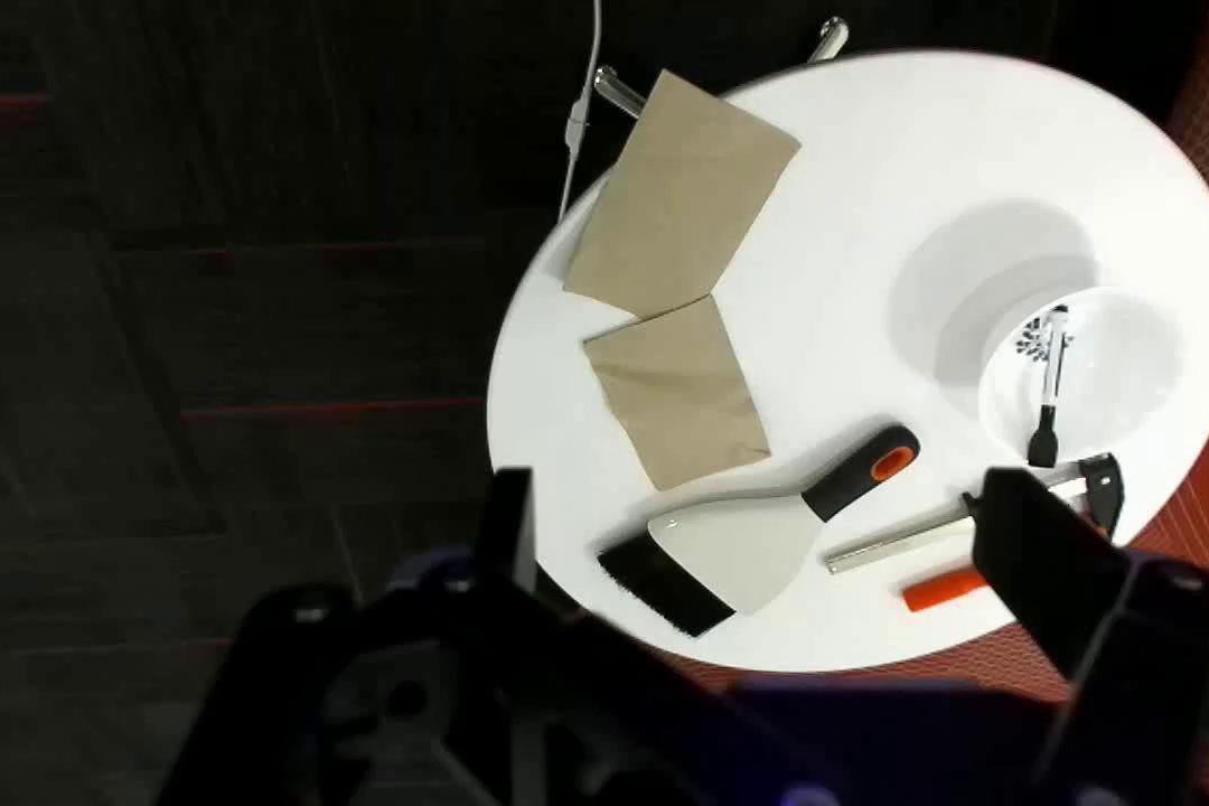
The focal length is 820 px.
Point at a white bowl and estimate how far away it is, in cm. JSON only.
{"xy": [1133, 353], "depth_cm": 60.8}
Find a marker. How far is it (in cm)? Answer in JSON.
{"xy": [1051, 385], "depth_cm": 60.7}
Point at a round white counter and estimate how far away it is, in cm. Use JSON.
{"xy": [851, 247], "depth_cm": 59.3}
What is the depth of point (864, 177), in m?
0.56
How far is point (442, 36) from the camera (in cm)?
119.8
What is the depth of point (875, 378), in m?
0.65
